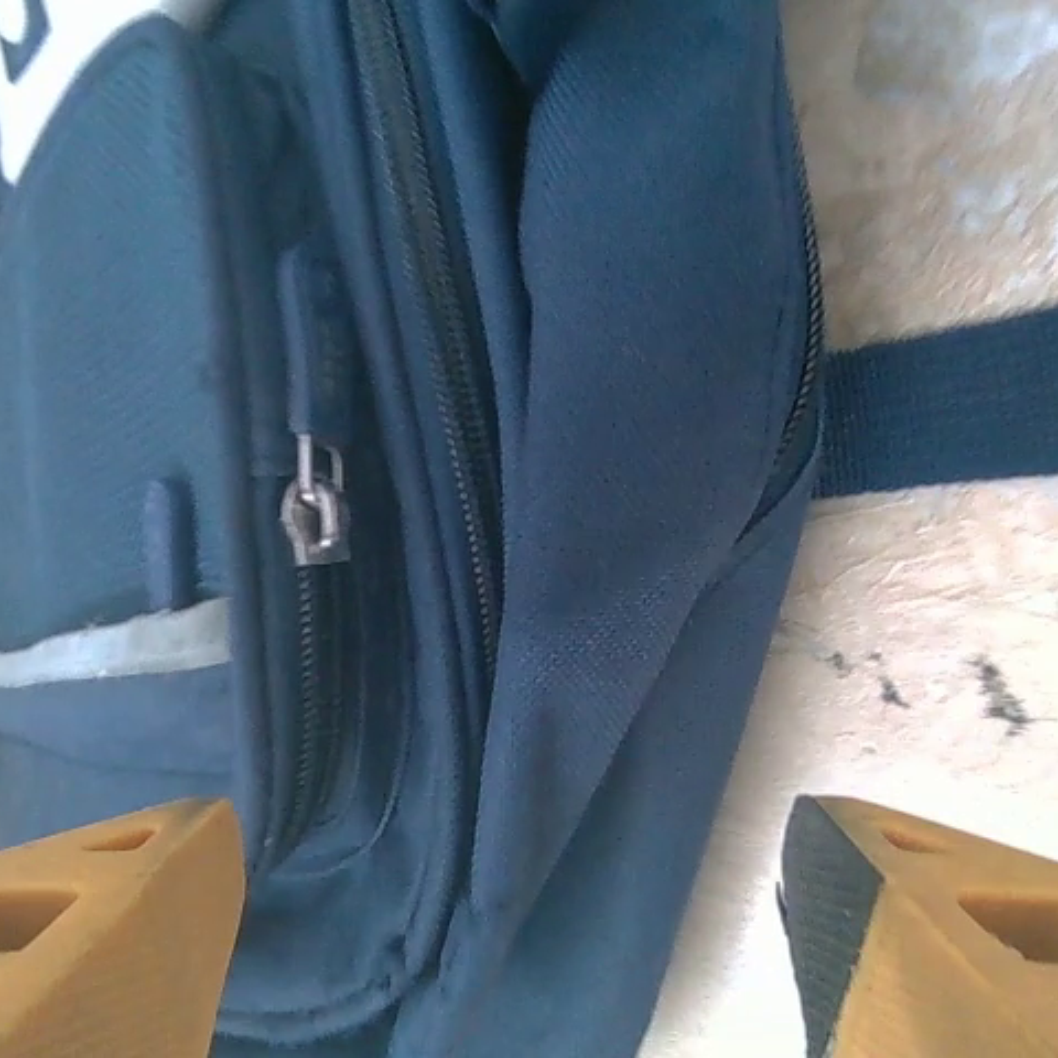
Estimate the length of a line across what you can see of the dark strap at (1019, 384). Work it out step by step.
True span ~ 2.3 cm
Endpoints: (1011, 319), (1030, 474)
Span in pixels = sqrt((1030 - 1011)**2 + (474 - 319)**2) = 156 px
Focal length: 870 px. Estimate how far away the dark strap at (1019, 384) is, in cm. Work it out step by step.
Distance from the camera = focal length * true span / span in pixels = 870 * 2.3 / 156 = 12.8 cm
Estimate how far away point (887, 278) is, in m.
0.136
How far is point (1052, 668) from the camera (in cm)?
12.8
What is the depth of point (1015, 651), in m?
0.131
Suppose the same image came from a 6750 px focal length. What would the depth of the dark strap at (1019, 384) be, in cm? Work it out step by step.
Distance from the camera = focal length * true span / span in pixels = 6750 * 2.3 / 156 = 99.5 cm
